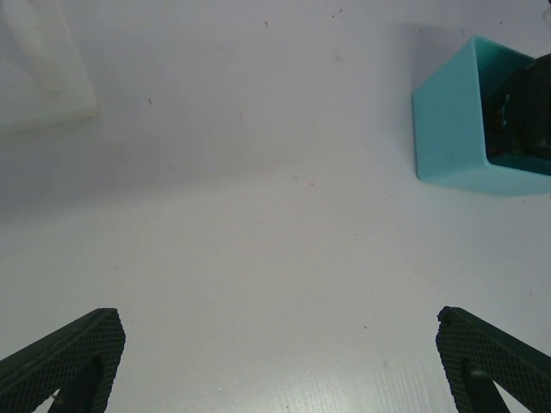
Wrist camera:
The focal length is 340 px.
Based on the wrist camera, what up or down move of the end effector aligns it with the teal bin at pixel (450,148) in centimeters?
Nudge it 0.2 cm up.
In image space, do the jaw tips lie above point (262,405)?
Yes.
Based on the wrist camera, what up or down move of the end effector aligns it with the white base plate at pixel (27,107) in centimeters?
Nudge it 4.3 cm up.
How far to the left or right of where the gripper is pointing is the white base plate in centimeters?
About 14.1 cm to the left, I think.
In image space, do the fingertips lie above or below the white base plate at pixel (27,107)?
The fingertips appear below the white base plate at pixel (27,107) in the image.
